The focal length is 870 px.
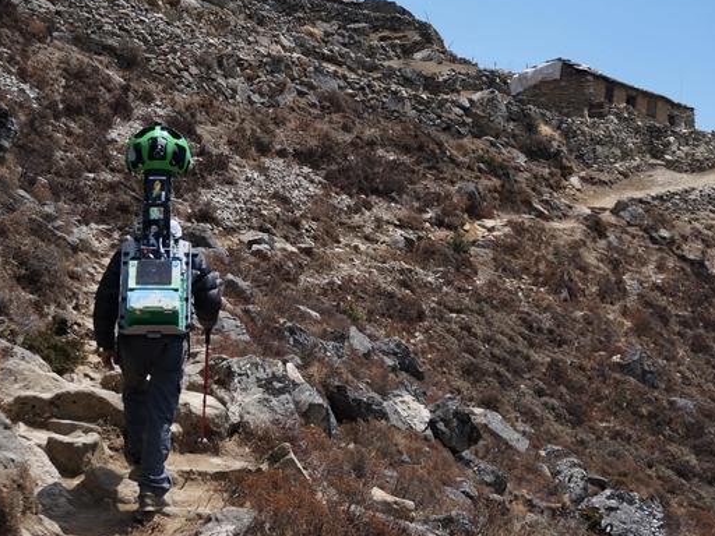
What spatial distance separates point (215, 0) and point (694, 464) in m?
22.6

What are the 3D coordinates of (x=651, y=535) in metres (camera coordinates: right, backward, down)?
(4.20, -12.44, 3.82)

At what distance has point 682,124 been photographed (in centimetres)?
4626

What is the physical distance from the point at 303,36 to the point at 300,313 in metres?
20.8

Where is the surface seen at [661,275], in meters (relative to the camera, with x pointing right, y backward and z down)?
(9.97, -28.61, 0.25)

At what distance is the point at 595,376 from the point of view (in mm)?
20445

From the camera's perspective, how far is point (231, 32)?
1158 inches

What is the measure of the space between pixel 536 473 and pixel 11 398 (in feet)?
28.9

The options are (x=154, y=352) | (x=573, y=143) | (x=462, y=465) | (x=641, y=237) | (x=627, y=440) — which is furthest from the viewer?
(x=573, y=143)

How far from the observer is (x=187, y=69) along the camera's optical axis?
25.5 metres

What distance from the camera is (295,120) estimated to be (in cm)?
2617

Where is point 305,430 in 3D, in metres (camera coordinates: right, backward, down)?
(-0.53, -8.85, 1.66)

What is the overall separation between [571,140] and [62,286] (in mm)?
29825

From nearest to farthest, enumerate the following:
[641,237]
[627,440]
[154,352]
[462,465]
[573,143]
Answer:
[154,352]
[462,465]
[627,440]
[641,237]
[573,143]

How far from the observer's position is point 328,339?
14186 millimetres

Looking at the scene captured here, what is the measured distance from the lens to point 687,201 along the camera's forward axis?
36.2 meters

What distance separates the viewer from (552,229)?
28.1m

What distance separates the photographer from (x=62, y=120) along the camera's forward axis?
63.6ft

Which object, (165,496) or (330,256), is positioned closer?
(165,496)

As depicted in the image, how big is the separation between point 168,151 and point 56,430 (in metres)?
2.51

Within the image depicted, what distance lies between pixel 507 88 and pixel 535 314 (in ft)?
67.1

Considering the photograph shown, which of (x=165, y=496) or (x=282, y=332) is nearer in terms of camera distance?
(x=165, y=496)

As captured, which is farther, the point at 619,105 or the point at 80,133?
the point at 619,105
